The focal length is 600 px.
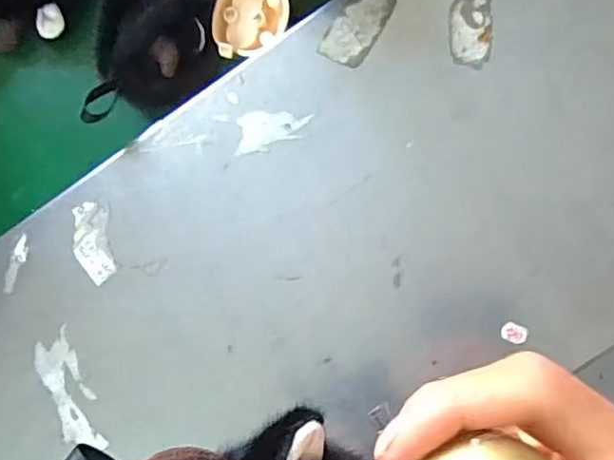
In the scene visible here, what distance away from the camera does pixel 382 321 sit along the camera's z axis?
30.8 centimetres

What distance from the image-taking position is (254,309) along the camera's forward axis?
0.325 meters

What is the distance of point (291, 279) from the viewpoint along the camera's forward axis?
0.321m

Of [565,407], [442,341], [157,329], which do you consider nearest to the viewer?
[565,407]

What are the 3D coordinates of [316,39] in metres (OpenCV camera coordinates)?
(0.006, -0.106, 0.341)

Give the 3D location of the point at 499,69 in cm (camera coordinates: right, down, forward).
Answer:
(10.2, -8.4, 31.4)

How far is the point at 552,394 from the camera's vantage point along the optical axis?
145 millimetres

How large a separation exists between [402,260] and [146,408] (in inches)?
6.35

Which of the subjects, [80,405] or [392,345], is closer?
[392,345]

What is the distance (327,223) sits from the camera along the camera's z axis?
1.053ft

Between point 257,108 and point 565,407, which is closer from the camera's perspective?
point 565,407

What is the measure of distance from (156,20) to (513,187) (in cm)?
22.2

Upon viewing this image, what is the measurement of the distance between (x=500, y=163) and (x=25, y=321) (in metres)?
0.277

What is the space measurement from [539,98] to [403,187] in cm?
8.3

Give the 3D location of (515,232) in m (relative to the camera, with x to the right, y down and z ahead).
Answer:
(0.108, 0.001, 0.300)

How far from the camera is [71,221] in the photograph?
35.5 centimetres

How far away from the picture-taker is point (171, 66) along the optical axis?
0.354 metres

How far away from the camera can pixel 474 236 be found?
30.5cm

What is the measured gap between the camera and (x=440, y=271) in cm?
30.6

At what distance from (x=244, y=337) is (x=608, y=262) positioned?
7.58 inches

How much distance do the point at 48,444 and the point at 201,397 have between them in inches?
3.53

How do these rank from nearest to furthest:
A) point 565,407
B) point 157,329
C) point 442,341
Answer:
point 565,407 < point 442,341 < point 157,329
